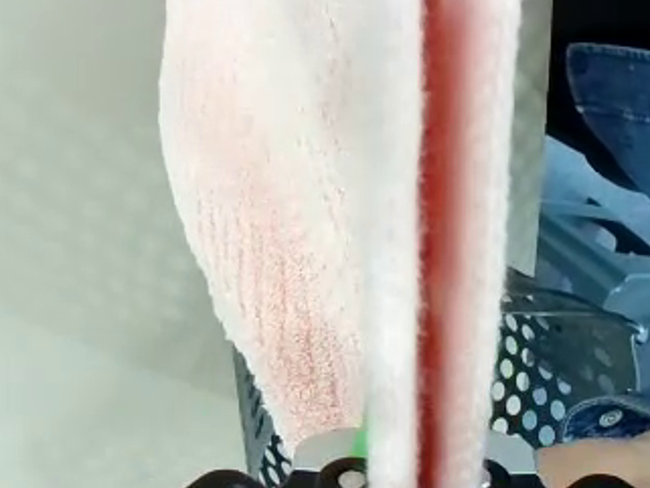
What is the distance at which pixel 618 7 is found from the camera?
46.1 cm

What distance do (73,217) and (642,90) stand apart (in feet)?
1.287

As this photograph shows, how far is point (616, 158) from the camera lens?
52.4cm

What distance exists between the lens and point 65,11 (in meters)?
0.432

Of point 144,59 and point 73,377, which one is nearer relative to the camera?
point 144,59

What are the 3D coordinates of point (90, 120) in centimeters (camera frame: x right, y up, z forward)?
(-15.5, 7.9, 46.2)

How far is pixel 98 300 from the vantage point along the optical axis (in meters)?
0.509

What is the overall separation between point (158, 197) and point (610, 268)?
3.399 feet

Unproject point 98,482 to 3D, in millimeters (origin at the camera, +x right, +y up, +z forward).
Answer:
(-187, -195, 562)

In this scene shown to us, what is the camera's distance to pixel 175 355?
1.770 feet

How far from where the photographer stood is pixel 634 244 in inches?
59.72

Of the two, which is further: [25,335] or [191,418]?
[191,418]

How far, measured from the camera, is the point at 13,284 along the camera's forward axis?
19.14 inches

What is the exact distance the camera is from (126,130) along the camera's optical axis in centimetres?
47.2

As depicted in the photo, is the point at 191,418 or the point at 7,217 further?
the point at 191,418

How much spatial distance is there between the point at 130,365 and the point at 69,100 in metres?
0.200

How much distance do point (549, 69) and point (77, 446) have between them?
18.70 inches

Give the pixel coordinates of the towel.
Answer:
(387, 108)
